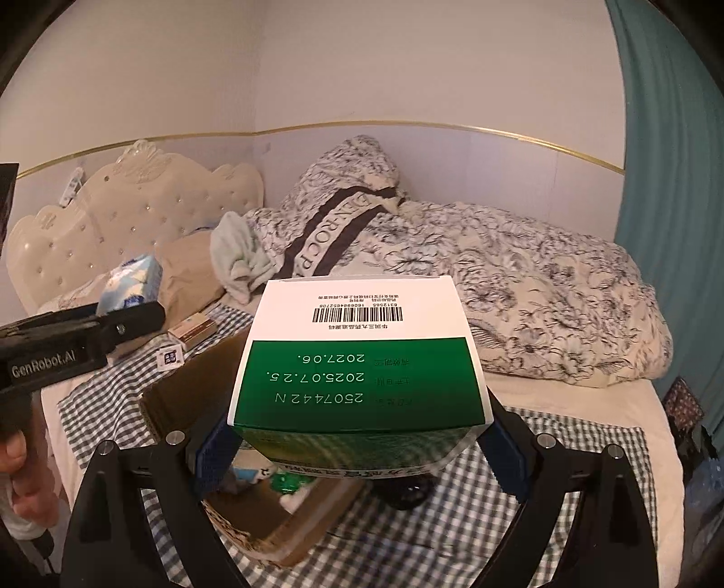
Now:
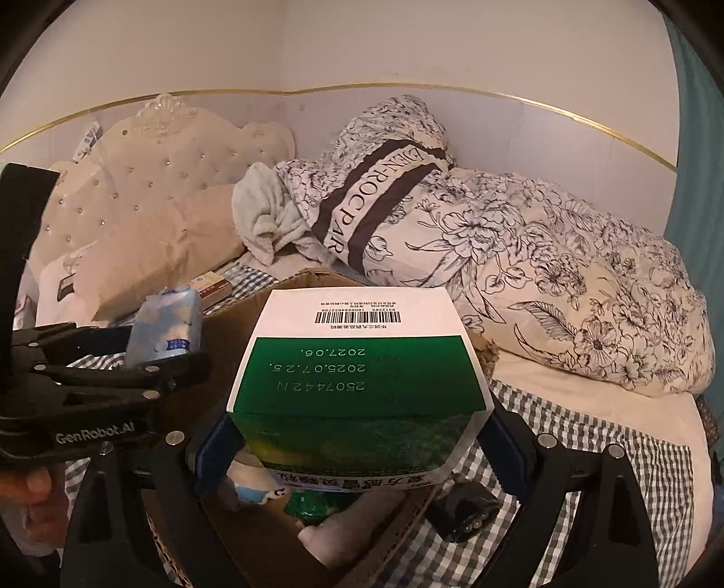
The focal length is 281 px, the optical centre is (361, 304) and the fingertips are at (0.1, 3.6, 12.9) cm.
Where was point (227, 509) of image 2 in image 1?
[228, 492]
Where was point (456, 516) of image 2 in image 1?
[400, 488]
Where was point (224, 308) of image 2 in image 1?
[212, 344]
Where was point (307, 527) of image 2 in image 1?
[286, 494]
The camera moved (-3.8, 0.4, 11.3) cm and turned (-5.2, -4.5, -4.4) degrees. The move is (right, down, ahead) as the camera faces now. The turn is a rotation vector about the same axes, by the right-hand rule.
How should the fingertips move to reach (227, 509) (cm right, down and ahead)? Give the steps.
Match in image 1: (228, 492)
Lens distortion: too large to triangulate
Estimated depth: about 19.5 cm
Right of the camera: about -13.1 cm
Down from the camera: about 20.0 cm
From the fingertips = (right, down, depth) - fingertips = (-13.1, 20.0, 19.5) - (0.1, 3.6, 12.9) = (-13.2, 16.4, 6.6) cm
Between the fingers? no
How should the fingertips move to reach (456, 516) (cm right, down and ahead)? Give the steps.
Match in image 1: (400, 488)
Lens distortion: too large to triangulate
Estimated depth: about 20.2 cm
Right of the camera: about 9.2 cm
Down from the camera: about 20.6 cm
From the fingertips = (right, down, depth) - fingertips = (9.2, 20.6, 20.2) - (0.1, 3.6, 12.9) = (9.1, 17.0, 7.3) cm
Between the fingers? no
